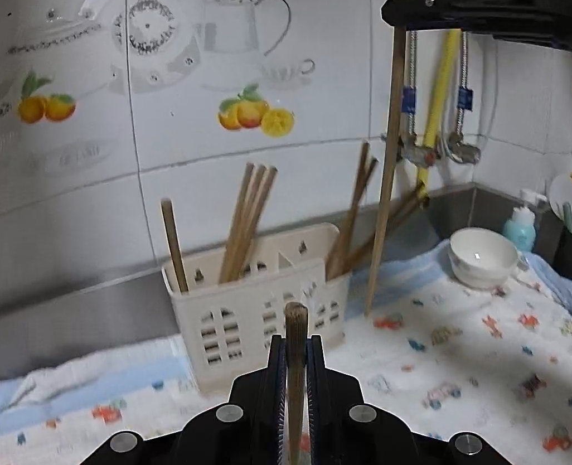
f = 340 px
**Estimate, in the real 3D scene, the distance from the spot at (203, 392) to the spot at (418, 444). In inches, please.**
13.0

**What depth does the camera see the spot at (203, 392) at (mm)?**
344

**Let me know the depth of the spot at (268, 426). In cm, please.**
7.6

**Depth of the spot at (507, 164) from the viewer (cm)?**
59.7

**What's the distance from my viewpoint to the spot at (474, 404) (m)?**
0.307

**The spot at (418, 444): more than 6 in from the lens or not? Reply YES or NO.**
NO.

